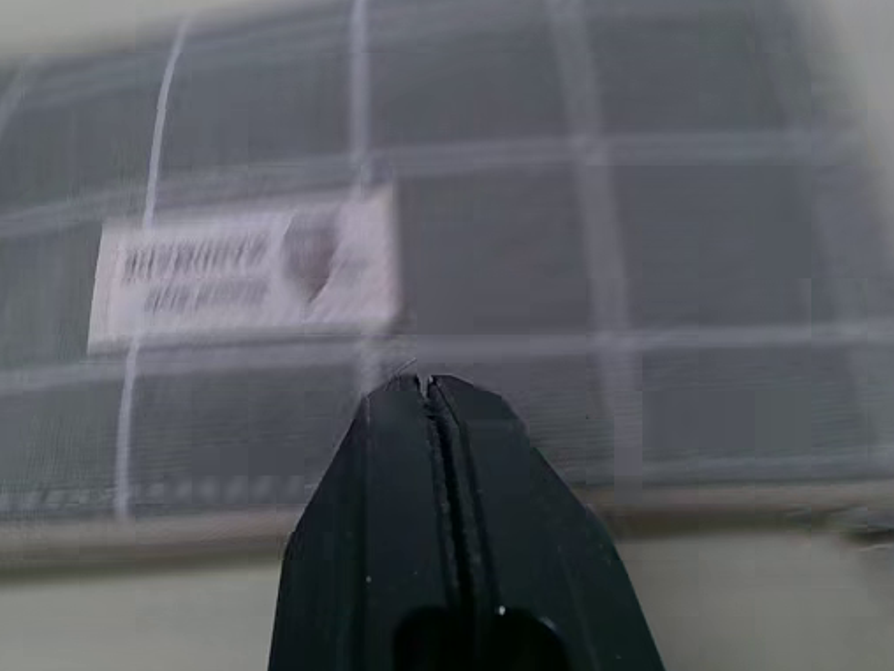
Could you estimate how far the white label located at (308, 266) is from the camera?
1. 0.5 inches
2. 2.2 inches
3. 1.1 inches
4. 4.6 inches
4

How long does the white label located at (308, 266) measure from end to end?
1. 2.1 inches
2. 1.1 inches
1

